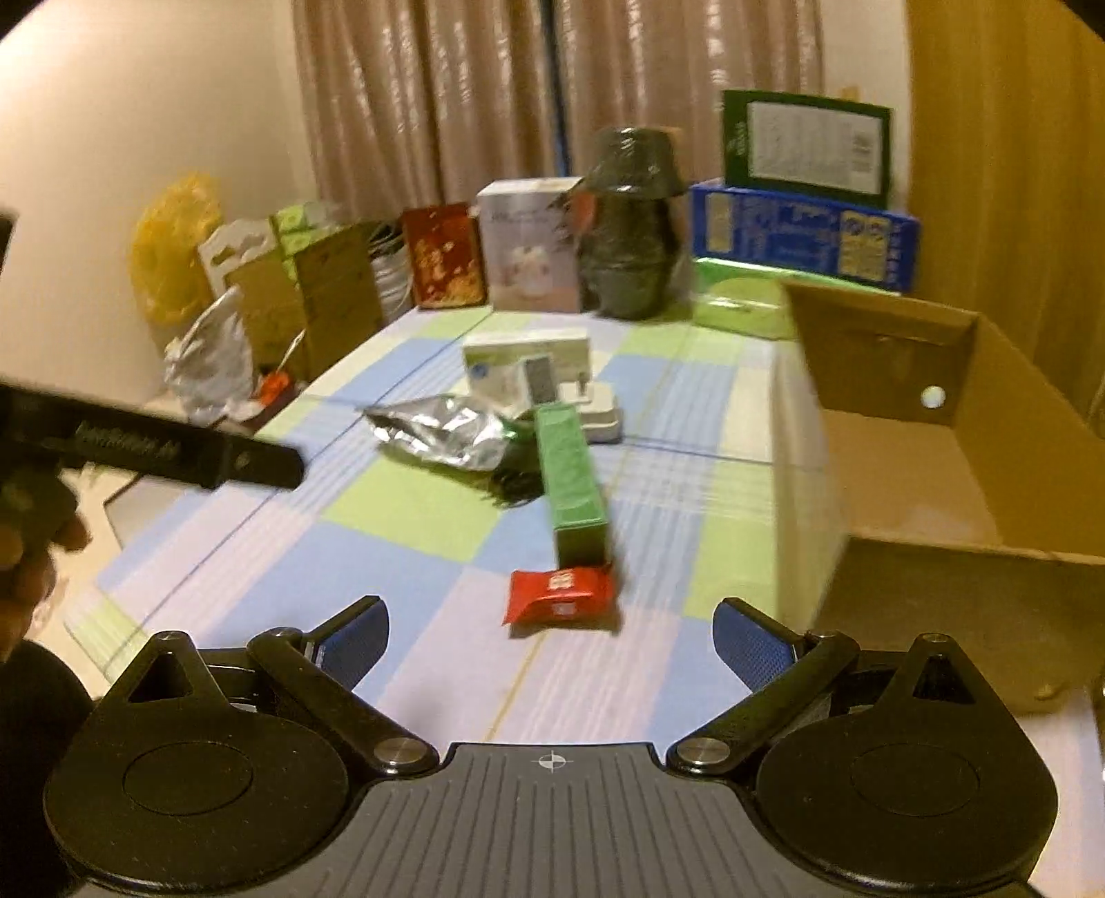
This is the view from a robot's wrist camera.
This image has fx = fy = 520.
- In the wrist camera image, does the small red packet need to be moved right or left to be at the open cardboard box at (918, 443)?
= right
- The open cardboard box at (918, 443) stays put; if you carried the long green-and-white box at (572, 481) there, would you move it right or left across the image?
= right
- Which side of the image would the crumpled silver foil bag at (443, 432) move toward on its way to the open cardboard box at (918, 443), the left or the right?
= right
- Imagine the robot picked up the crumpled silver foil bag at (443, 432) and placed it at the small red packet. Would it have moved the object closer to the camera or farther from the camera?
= closer
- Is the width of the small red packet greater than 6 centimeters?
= No.
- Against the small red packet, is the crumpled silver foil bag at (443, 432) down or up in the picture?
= up
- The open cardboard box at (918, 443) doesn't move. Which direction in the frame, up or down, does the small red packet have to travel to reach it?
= up
